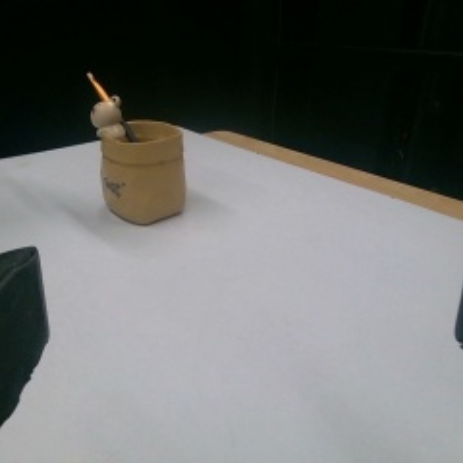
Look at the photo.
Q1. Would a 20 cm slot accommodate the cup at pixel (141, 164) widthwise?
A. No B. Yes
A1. B

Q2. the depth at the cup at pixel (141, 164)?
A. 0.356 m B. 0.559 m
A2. A

